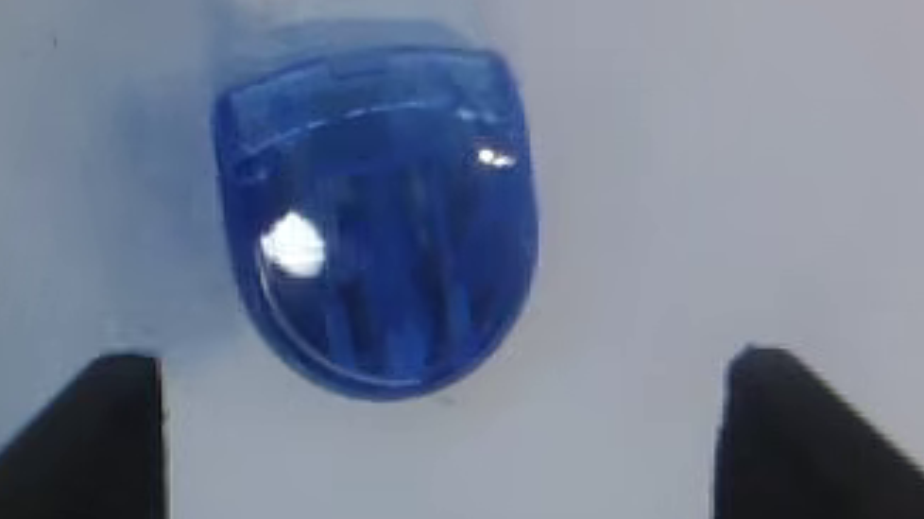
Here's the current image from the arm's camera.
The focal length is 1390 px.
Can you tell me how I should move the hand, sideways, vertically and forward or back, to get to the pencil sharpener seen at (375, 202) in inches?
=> 0.3 in to the left, 0.1 in up, 1.7 in forward
